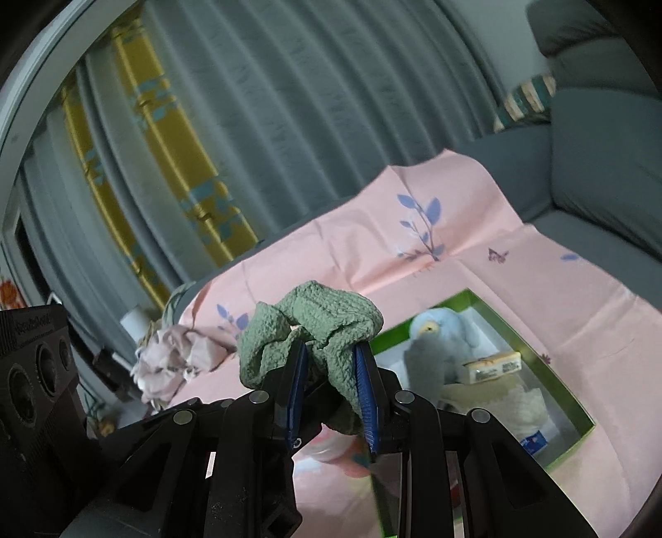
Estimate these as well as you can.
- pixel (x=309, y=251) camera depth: 63.8 cm.
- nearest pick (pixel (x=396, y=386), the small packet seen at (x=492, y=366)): Pixel (x=396, y=386).
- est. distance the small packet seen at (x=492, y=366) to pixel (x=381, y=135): 96.2 cm.
